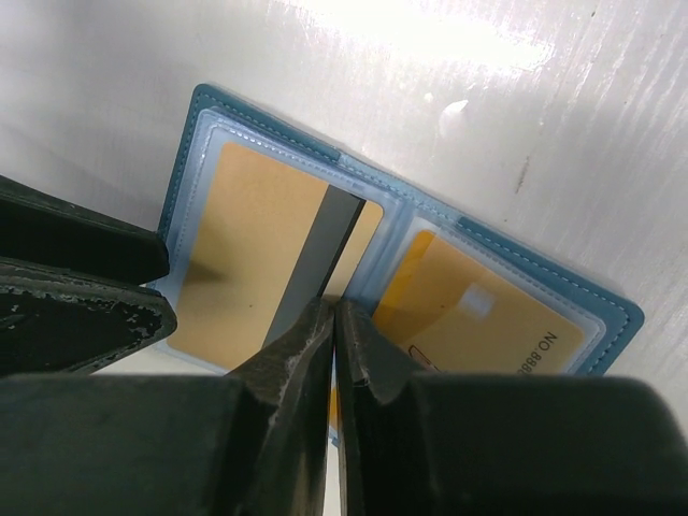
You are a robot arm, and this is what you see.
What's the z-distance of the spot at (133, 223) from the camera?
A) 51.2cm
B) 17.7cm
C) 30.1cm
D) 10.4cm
B

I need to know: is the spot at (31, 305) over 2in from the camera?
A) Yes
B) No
A

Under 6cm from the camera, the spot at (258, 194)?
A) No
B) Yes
A

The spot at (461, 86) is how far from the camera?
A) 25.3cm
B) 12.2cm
B

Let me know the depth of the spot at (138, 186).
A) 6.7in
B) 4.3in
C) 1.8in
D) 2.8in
A

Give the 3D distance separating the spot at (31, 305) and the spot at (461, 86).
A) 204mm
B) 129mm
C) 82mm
B

